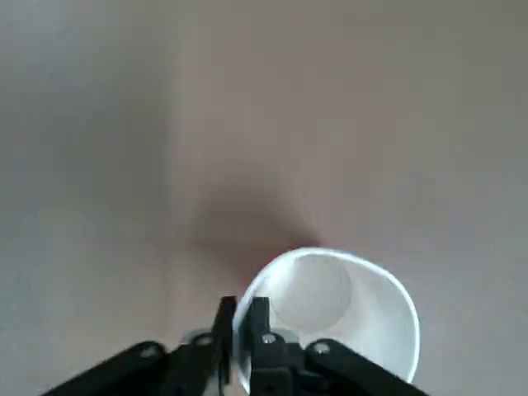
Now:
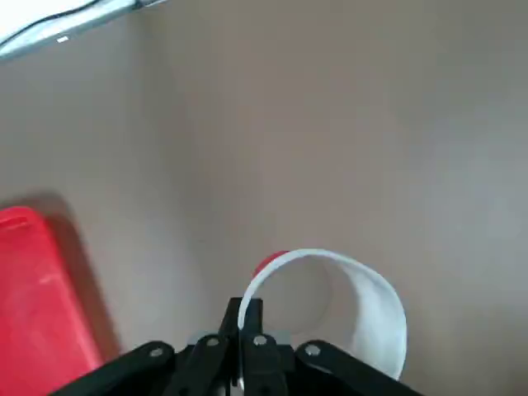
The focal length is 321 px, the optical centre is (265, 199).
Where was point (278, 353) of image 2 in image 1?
on the gripper
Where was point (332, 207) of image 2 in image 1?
[31, 352]
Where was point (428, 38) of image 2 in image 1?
[272, 117]
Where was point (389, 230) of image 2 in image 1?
out of view
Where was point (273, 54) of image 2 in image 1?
[19, 53]
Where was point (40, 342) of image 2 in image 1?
out of view
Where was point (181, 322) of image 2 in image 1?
out of view
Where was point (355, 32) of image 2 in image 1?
[162, 67]
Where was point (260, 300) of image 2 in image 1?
on the gripper
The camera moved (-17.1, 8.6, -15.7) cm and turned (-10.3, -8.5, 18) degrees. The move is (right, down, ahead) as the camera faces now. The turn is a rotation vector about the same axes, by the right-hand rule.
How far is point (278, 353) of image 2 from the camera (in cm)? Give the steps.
Match in image 1: it moves with the camera, so can't triangulate
Estimated depth ≈ 10.2 cm
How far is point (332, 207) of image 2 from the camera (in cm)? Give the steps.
Match in image 1: (31, 352)
Lens distortion: small
Corrected for the turn = (31, 352) rotated by (10.3, 8.5, -18) degrees = (151, 325)
Shift in x = 151 - 332 = -181 px
Pixels from centre = 151 - 265 = -114 px
Depth = (focal length · move right - pixels from centre · move ahead) / shift = (321 · (-17.1) - (-114) · (-15.7)) / (-181) = (-5489.1 - 1789.8) / (-181) = -7278.9 / (-181) = 40.2 cm
